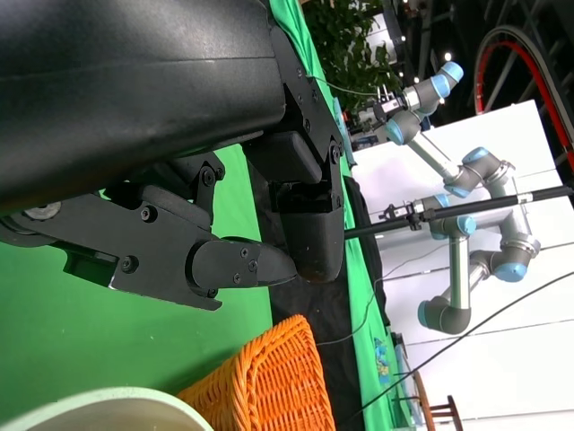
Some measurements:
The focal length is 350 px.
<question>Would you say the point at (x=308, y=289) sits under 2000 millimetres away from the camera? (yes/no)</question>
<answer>Yes.</answer>
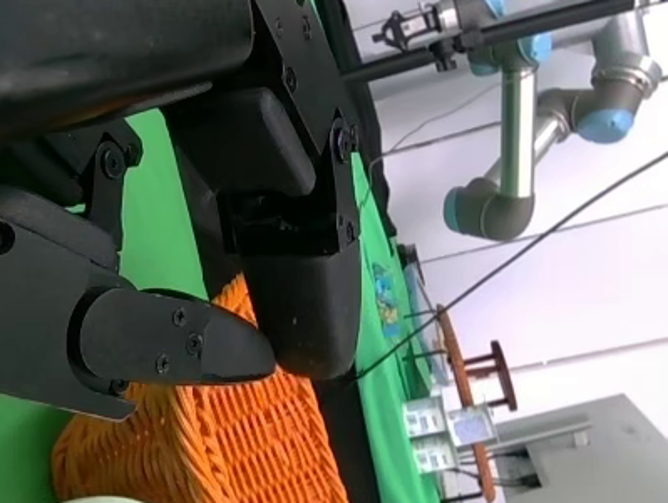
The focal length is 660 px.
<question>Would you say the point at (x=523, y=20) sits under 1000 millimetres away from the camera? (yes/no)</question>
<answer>Yes.</answer>
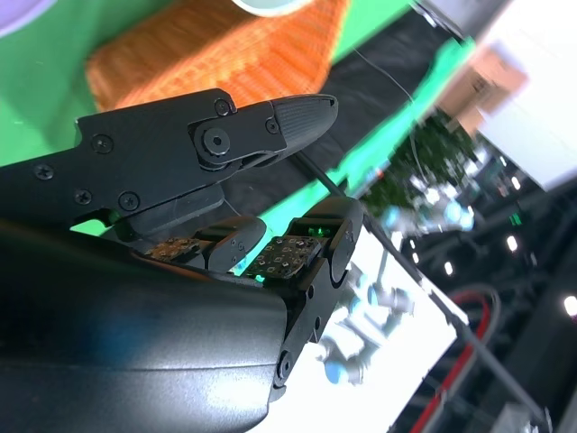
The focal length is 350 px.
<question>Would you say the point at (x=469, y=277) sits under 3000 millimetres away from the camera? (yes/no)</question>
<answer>No.</answer>
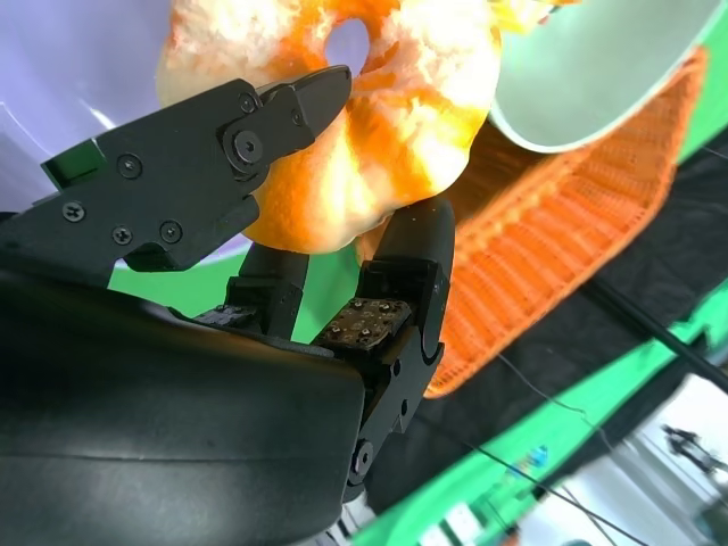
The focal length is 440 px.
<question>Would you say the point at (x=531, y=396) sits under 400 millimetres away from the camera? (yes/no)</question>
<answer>No.</answer>
